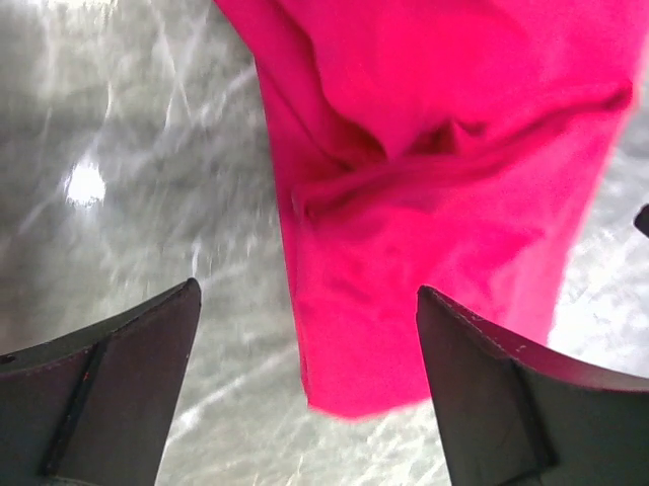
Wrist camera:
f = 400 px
[request] Quick check: fingertips to the t-shirt at (x=436, y=152), along the approach axis, how far? Answer in m. Roughly is fine.
[reply] 0.07 metres
[request] Is it a move to the right to line the TCP up with the t-shirt at (x=436, y=152)? Reply YES or NO.
[reply] YES
